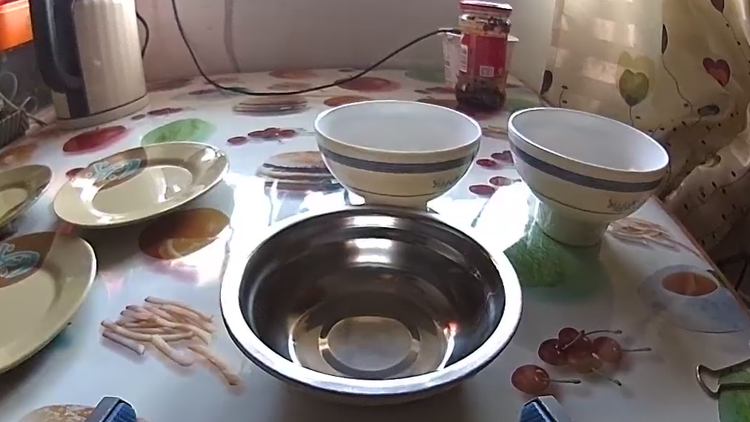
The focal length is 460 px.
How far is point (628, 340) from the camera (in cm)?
20.4
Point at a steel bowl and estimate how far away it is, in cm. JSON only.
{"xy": [377, 304], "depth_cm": 23.4}
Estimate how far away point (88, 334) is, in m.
0.23
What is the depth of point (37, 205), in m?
0.36
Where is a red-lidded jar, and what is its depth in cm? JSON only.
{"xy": [484, 23], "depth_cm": 45.4}
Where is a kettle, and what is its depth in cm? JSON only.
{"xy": [81, 3], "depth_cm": 45.4}
